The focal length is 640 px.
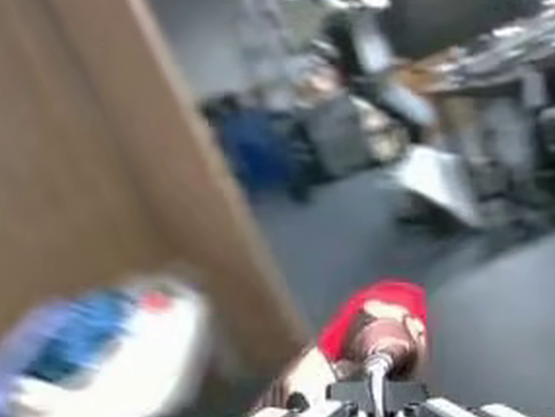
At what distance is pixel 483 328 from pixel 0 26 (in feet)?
3.861

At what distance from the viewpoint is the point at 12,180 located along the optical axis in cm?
137.3

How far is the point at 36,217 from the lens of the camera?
4.543ft

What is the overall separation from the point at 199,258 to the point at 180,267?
0.072m

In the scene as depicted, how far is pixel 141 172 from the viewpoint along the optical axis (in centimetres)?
142.1

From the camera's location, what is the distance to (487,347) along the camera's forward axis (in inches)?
19.96

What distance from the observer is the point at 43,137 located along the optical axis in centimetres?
137.9

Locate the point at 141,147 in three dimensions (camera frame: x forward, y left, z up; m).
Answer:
(1.389, 0.280, 0.126)

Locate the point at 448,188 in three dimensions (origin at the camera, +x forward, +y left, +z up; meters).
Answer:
(3.169, -0.871, 0.102)

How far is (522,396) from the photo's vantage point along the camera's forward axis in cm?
42.1

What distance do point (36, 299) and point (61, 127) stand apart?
1.183 feet

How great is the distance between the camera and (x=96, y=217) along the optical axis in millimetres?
1408

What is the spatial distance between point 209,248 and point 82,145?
34.3 centimetres

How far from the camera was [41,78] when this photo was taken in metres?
1.369

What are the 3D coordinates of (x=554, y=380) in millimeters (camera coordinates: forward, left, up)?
(418, -191, -119)

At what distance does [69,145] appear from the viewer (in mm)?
1387
